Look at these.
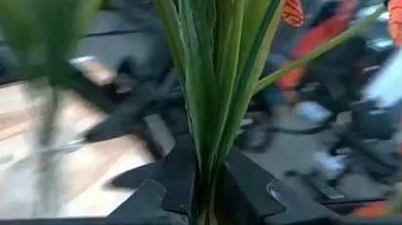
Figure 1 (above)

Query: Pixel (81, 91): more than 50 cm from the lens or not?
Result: Yes.
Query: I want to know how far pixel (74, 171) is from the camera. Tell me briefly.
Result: 45.4 cm, roughly.
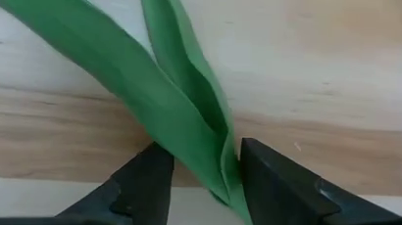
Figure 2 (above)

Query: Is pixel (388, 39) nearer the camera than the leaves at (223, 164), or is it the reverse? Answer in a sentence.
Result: The leaves at (223, 164) sit closer.
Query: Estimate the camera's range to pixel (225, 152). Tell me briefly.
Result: Depth: 10.8 cm.
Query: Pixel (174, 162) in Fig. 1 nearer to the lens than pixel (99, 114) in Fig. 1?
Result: Yes.
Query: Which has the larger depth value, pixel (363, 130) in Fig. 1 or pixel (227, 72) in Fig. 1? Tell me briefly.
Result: Probably pixel (363, 130) in Fig. 1.
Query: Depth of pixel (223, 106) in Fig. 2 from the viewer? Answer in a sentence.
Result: It's roughly 11.0 cm from the lens.
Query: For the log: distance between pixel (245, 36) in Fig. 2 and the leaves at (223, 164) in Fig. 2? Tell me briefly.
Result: About 4.7 cm.
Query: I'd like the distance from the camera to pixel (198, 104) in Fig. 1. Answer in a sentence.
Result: That's 9.0 cm.
